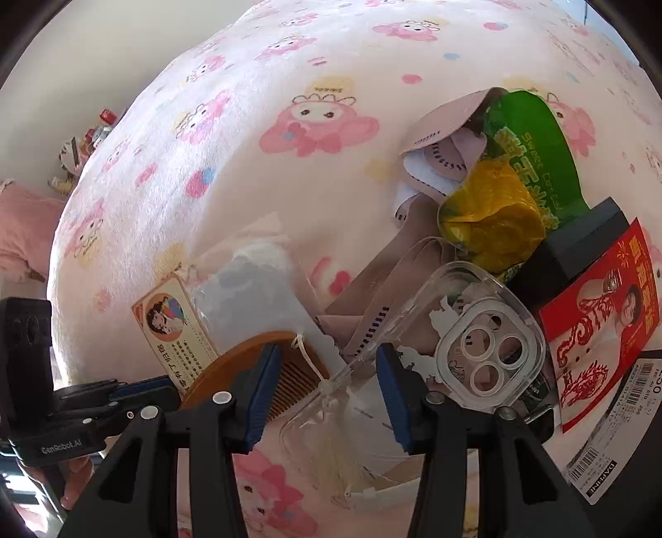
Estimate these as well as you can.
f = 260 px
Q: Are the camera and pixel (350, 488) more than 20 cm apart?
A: No
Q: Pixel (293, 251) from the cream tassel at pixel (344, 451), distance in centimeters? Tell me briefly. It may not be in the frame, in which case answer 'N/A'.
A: About 11.3 cm.
